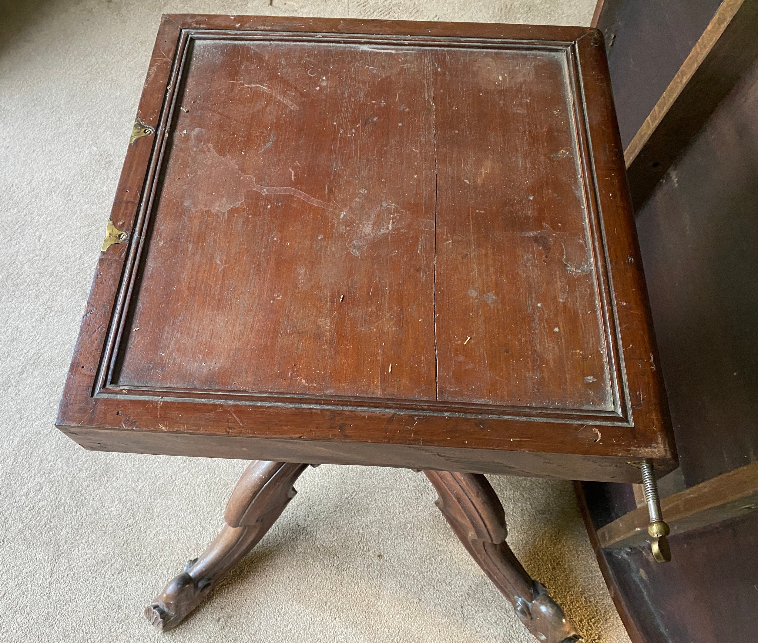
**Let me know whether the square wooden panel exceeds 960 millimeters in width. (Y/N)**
N

